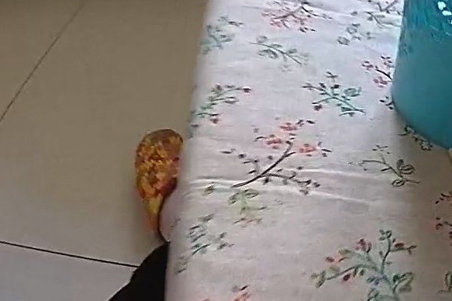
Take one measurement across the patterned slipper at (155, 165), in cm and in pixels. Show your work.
Actual size ≈ 15.3 cm
Edge pixels: (148, 223), (161, 129)
Size in pixels = √((161 - 148)² + (223 - 129)²) = 95 px
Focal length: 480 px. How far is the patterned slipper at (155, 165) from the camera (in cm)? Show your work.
Distance from the camera = focal length · actual size / size in pixels = 480 · 15.3 / 95 = 77.3 cm
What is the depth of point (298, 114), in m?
0.303
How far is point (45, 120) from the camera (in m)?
0.872
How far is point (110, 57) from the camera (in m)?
1.000
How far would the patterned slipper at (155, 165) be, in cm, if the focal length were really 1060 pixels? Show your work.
Distance from the camera = focal length · actual size / size in pixels = 1060 · 15.3 / 95 = 170.7 cm
